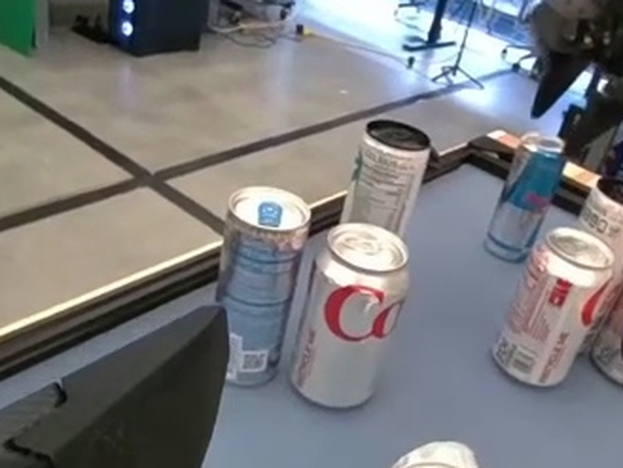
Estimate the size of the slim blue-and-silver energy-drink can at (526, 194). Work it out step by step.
Physical size ≈ 13.9 cm
Endpoints: (504, 257), (548, 136)
Size in the image = sqrt((548 - 504)^2 + (257 - 136)^2) = 129 px
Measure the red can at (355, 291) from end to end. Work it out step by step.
Physical size ≈ 13.2 cm
Endpoints: (319, 404), (377, 228)
Size in the image = sqrt((377 - 319)^2 + (404 - 228)^2) = 185 px
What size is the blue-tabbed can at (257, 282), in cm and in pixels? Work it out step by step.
Physical size ≈ 13.9 cm
Endpoints: (241, 383), (273, 188)
Size in the image = sqrt((273 - 241)^2 + (383 - 188)^2) = 198 px
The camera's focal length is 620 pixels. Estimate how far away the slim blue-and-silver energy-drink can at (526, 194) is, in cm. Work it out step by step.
Depth = focal length * physical size / size in the image = 620 * 13.9 / 129 = 66.8 cm
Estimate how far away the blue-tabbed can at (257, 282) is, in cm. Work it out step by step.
Depth = focal length * physical size / size in the image = 620 * 13.9 / 198 = 43.5 cm
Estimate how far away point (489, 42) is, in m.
3.804
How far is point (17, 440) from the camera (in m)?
0.061
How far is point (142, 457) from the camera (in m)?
0.076
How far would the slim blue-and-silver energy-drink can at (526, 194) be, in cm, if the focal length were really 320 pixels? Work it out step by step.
Depth = focal length * physical size / size in the image = 320 * 13.9 / 129 = 34.5 cm
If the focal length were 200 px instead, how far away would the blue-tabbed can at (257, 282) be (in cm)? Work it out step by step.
Depth = focal length * physical size / size in the image = 200 * 13.9 / 198 = 14.0 cm
